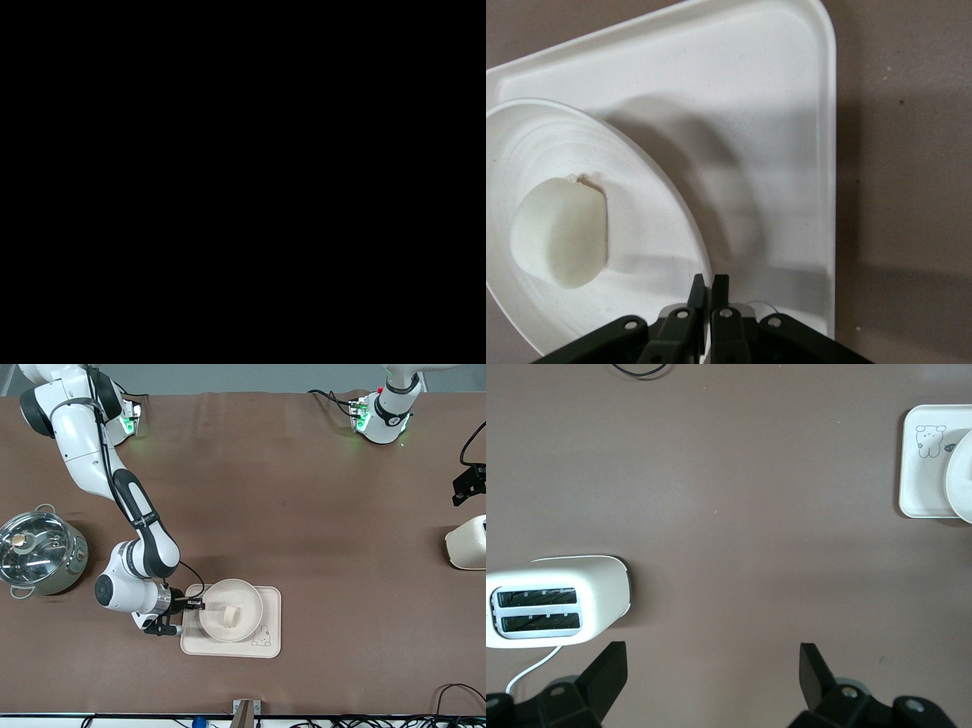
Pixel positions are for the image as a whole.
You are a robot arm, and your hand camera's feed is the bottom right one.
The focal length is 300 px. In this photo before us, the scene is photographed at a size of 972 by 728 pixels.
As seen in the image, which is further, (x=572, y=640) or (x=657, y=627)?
(x=657, y=627)

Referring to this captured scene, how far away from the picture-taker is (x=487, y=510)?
0.607 meters

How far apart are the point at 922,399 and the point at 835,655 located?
1.816ft

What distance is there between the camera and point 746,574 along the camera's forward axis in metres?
0.619

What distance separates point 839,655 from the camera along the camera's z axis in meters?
0.637

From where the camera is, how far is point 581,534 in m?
0.612

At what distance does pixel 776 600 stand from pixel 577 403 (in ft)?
1.870

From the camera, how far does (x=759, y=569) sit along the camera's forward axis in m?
0.618

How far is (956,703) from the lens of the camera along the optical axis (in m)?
0.646

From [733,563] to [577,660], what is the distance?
0.406 metres

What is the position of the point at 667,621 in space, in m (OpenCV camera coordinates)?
(-0.136, 0.153, 0.631)

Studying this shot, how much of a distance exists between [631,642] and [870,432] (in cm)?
66.3

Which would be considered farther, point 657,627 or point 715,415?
point 657,627

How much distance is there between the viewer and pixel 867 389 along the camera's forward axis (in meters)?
0.578

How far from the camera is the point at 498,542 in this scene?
0.615 metres

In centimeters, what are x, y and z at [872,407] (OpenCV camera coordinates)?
(28.1, -28.3, 58.2)
